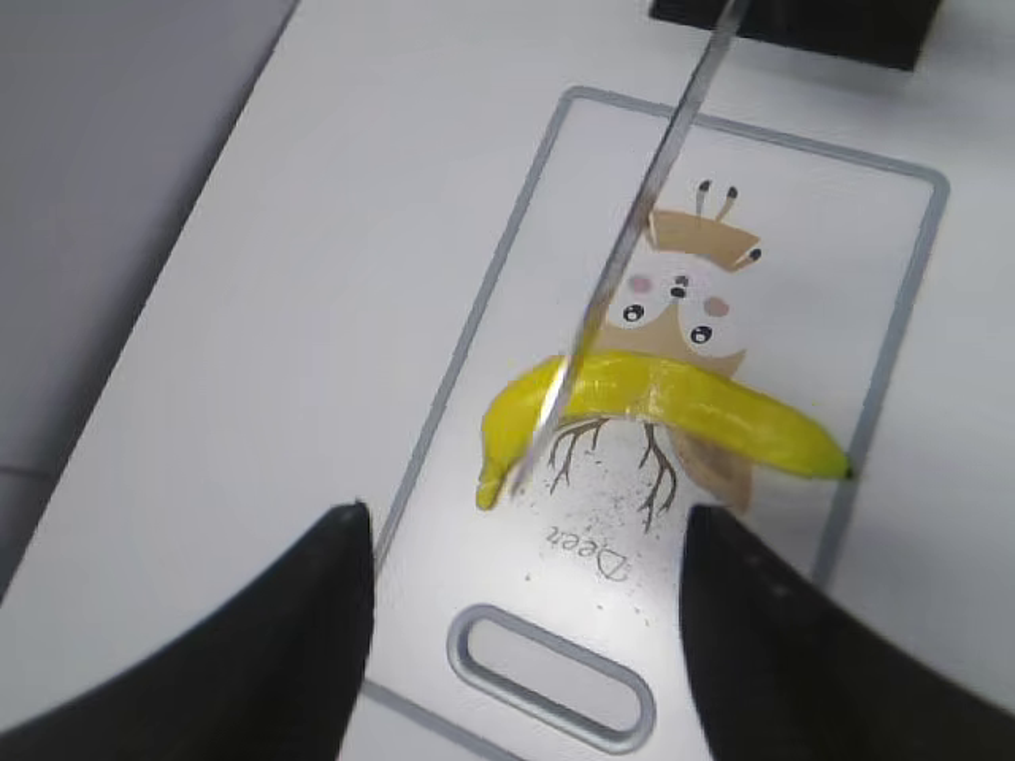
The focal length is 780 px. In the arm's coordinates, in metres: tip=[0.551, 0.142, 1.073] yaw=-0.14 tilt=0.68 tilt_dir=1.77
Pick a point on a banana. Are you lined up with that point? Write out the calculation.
Banana: at (665, 395)
Where the gripper would land, going straight down: (664, 575)
Offset right in the image ≈ 0.006 m
Offset up in the image ≈ 0.086 m
Image right, in the arm's axes = (cos(yaw), sin(yaw)) = (cos(-0.14), sin(-0.14)) = (0.990, -0.140)
Image up, in the arm's axes = (-sin(yaw), cos(yaw)) = (0.140, 0.990)
Move = offset right × image right + offset up × image up = 0.006 × (0.990, -0.140) + 0.086 × (0.140, 0.990) = (0.018, 0.084) m
Target = tip + move = (0.551, 0.142) + (0.018, 0.084) = (0.569, 0.226) m
Distance to move = √(0.018² + 0.084²) = 0.086 m
Lined up (within 0.02 m)? 0.086 ≥ 0.02, so no
